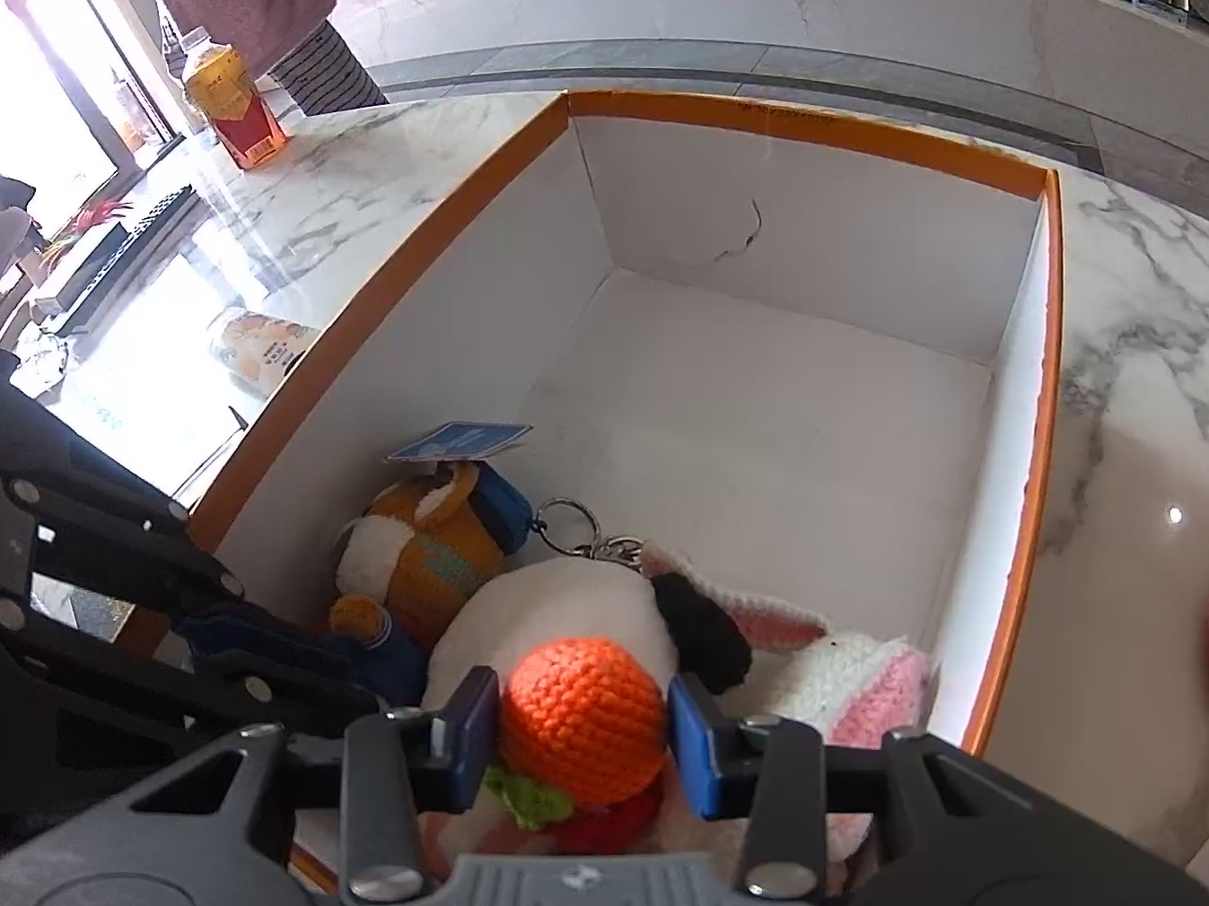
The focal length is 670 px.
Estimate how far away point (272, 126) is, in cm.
57.6
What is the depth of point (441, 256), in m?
0.240
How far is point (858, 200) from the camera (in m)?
0.239
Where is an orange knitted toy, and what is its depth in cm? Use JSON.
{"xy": [584, 716], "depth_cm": 12.7}
